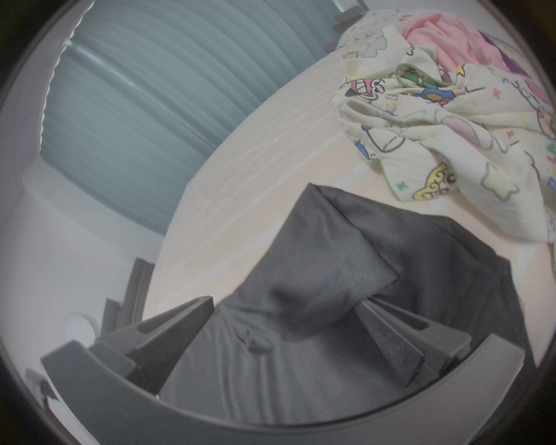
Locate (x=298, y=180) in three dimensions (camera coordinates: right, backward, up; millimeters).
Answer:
(28, -193, 56)

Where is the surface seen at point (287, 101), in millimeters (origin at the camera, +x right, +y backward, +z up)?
(35, -425, 412)

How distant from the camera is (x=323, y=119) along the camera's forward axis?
0.22 m

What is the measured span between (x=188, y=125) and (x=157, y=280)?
1.32 meters

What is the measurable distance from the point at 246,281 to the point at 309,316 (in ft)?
0.26

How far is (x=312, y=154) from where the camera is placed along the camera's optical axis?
0.653ft

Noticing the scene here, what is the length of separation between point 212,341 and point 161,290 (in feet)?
1.44

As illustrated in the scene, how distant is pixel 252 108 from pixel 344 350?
1526mm

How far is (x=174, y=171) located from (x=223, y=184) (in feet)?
4.92

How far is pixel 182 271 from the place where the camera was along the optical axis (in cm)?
33.1

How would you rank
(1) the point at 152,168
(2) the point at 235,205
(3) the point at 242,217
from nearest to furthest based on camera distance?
(3) the point at 242,217
(2) the point at 235,205
(1) the point at 152,168

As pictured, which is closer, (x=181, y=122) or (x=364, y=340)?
(x=364, y=340)

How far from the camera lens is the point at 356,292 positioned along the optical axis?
0.08 m

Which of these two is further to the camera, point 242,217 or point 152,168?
point 152,168

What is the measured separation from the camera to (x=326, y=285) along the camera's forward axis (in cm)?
9.7

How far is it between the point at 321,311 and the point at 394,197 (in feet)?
0.35

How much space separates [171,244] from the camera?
575mm

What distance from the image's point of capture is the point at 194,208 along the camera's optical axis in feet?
1.72

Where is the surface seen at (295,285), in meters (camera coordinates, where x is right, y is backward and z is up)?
(0.014, -0.112, -0.049)

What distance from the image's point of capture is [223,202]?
332mm

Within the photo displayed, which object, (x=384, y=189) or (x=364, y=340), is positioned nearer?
(x=364, y=340)

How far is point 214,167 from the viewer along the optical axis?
0.65 meters

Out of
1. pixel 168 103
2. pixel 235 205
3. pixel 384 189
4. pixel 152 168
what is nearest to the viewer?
pixel 384 189
